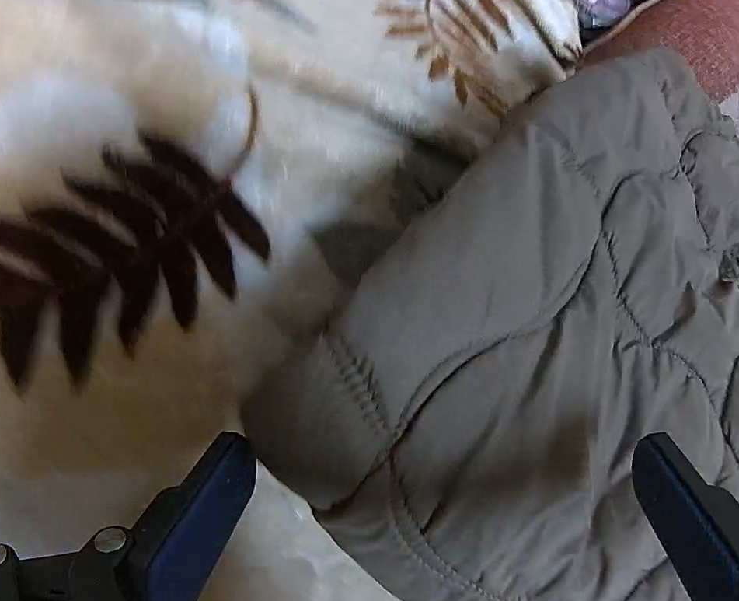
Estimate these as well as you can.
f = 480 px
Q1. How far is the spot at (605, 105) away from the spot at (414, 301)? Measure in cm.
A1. 11cm

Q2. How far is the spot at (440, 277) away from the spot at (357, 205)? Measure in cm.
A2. 8cm

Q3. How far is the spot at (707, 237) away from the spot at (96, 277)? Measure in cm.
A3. 25cm

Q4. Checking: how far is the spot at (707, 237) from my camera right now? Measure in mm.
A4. 185mm

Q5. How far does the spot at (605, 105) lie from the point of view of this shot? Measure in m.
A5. 0.16m

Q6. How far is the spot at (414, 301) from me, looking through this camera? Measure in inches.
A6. 5in

